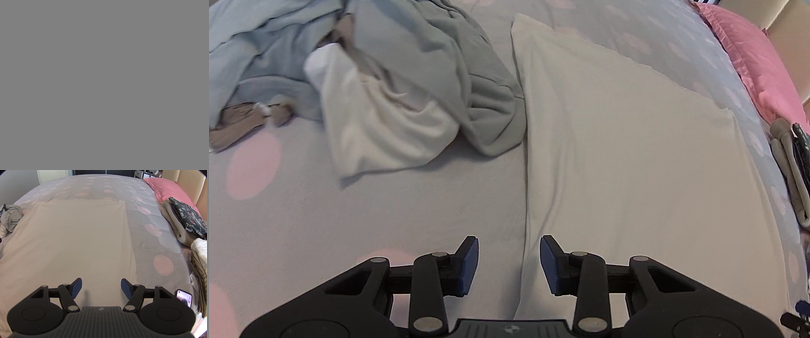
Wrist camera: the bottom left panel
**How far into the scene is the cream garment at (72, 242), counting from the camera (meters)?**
0.258 m

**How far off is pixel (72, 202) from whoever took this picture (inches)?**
16.0 in

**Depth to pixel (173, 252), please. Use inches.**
10.0 in

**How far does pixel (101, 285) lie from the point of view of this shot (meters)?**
0.197 m

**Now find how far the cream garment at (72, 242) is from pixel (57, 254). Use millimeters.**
54 mm

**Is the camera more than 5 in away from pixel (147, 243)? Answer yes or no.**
yes

